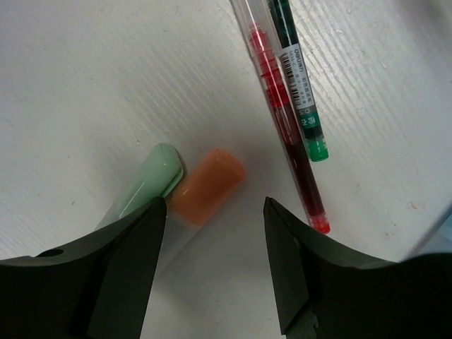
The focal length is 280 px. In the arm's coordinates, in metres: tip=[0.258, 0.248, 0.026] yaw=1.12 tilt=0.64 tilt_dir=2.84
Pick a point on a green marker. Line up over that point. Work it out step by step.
Green marker: at (292, 61)
Going straight down, the gripper lands at: (214, 204)
Error right in the picture ≈ 0.037 m
Error up in the picture ≈ 0.072 m
Picture right, in the arm's axes = (cos(yaw), sin(yaw)) = (cos(1.12), sin(1.12)) = (0.436, 0.900)
Picture up, in the arm's axes = (-sin(yaw), cos(yaw)) = (-0.900, 0.436)
Move = error right × picture right + error up × picture up = 0.037 × (0.436, 0.900) + 0.072 × (-0.900, 0.436) = (-0.049, 0.065) m
Target = tip + move = (0.258, 0.248) + (-0.049, 0.065) = (0.209, 0.313) m
Length of the move = √((-0.049)² + 0.065²) = 0.081 m
Already lined up (within 0.02 m)? 0.081 ≥ 0.02, so no
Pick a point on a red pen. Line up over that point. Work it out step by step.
Red pen: at (248, 10)
Going straight down, the gripper lands at: (214, 204)
Error right in the picture ≈ 0.016 m
Error up in the picture ≈ 0.096 m
Picture right, in the arm's axes = (cos(yaw), sin(yaw)) = (cos(1.12), sin(1.12)) = (0.436, 0.900)
Picture up, in the arm's axes = (-sin(yaw), cos(yaw)) = (-0.900, 0.436)
Move = error right × picture right + error up × picture up = 0.016 × (0.436, 0.900) + 0.096 × (-0.900, 0.436) = (-0.079, 0.056) m
Target = tip + move = (0.258, 0.248) + (-0.079, 0.056) = (0.179, 0.304) m
Length of the move = √((-0.079)² + 0.056²) = 0.097 m
Already lined up (within 0.02 m)? 0.097 ≥ 0.02, so no
